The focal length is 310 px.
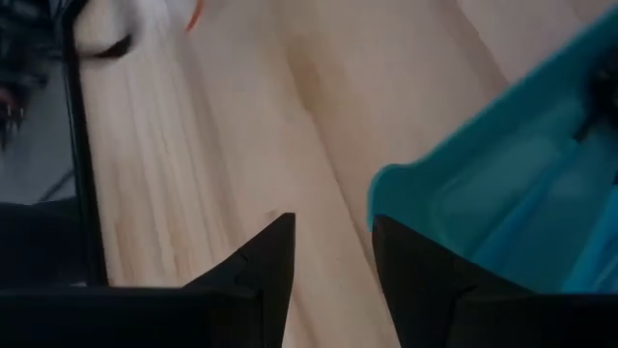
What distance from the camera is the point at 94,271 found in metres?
0.44

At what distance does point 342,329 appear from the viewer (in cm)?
25.0

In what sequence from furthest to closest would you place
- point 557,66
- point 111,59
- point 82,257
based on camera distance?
1. point 111,59
2. point 82,257
3. point 557,66

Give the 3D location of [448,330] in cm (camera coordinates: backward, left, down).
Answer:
(-6.1, -2.7, 3.0)

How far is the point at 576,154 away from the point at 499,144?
3.9cm

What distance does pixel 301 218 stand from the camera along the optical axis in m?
0.28

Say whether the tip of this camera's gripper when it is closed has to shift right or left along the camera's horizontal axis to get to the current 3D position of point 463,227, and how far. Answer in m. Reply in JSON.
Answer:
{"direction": "right", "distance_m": 0.092}

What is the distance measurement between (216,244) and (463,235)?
0.24 meters

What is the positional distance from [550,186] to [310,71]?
206mm

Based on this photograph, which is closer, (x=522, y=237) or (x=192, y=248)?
(x=522, y=237)

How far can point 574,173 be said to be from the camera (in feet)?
0.59

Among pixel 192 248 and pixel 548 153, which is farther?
pixel 192 248

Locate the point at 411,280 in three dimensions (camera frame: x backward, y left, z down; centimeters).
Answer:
(-7.6, -2.5, 2.5)

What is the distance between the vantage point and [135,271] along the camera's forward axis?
0.41 meters

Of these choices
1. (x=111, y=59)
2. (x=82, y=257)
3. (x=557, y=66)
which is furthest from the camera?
(x=111, y=59)

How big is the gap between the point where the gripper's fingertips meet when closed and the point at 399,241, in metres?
0.03

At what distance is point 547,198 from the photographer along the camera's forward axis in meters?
0.18

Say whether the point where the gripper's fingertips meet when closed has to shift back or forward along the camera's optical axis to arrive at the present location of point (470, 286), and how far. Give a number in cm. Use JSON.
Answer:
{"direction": "back", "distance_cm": 5.0}

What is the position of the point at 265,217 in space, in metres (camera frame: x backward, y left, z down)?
(-0.302, 0.044, 0.039)

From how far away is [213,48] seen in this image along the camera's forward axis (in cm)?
36.4

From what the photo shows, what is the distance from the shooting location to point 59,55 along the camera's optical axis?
558 millimetres

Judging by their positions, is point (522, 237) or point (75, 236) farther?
point (75, 236)

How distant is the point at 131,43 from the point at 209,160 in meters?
0.27

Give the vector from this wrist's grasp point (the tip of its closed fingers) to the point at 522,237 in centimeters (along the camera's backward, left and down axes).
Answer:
(-8.1, -12.0, 1.8)

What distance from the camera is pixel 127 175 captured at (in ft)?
1.44

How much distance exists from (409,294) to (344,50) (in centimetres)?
24.0

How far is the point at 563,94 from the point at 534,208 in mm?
69
